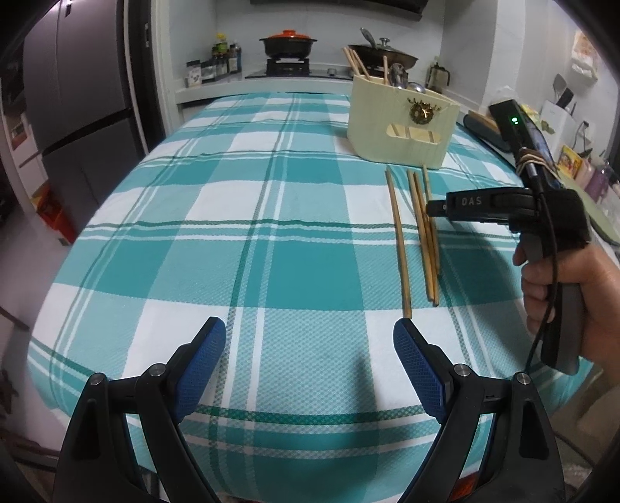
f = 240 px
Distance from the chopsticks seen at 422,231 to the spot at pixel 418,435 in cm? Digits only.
19.1
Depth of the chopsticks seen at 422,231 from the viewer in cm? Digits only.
22.8
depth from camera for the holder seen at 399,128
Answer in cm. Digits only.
29.8
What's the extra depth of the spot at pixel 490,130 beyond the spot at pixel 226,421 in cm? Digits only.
37.1
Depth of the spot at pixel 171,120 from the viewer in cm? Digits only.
65.7
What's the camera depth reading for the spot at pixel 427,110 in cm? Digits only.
26.5
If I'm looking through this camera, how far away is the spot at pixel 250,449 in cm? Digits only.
10.0
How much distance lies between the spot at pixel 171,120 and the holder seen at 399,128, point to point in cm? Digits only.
78.1
